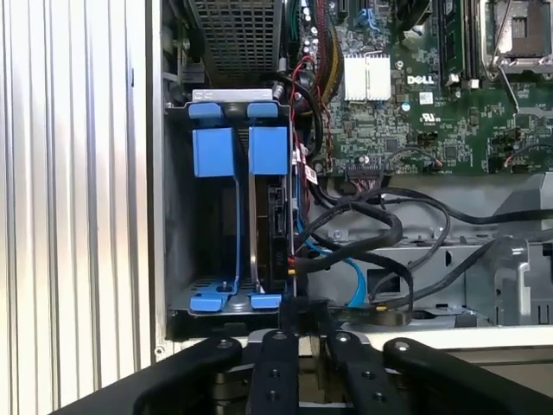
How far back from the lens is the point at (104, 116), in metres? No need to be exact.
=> 0.34 m
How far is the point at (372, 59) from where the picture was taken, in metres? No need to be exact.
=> 0.32 m
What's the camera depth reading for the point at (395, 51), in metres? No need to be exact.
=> 0.33 m
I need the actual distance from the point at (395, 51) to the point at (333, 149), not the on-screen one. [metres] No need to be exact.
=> 0.11 m
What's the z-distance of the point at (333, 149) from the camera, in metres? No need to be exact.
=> 0.32 m
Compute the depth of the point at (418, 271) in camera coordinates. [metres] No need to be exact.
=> 0.25 m
